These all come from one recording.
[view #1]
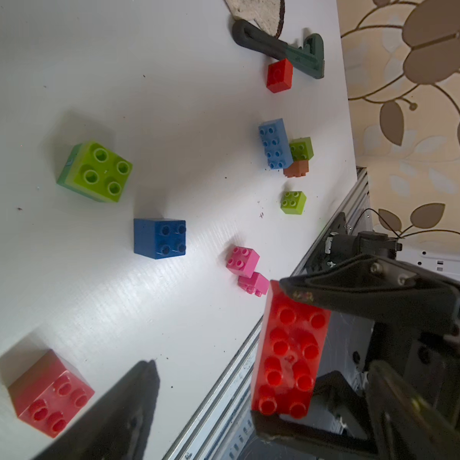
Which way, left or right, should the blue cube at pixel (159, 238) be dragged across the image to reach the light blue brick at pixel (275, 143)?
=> right
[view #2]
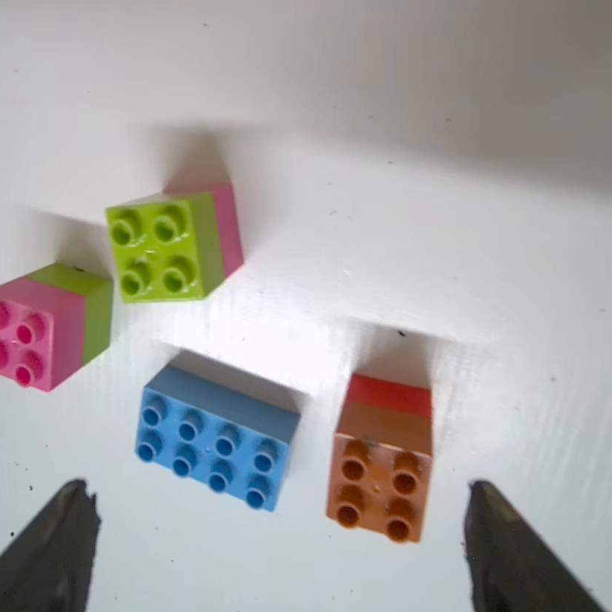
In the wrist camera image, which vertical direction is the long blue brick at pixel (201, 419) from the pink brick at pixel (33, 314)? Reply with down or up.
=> down
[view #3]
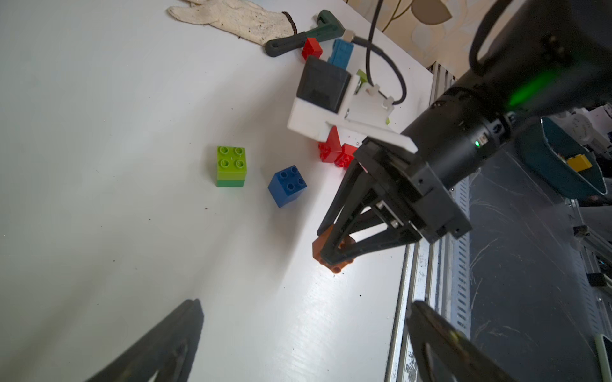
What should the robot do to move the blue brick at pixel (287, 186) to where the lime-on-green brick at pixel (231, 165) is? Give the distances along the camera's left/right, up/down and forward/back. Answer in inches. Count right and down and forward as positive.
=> (-2.5, -0.8, -0.6)
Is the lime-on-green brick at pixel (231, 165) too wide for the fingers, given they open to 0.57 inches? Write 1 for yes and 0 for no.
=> 1
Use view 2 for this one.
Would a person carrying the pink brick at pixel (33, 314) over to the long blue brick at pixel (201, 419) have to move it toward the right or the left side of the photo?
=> right
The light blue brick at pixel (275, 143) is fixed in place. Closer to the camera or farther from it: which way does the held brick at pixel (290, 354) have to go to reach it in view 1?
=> farther
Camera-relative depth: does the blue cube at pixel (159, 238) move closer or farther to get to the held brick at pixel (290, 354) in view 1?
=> closer
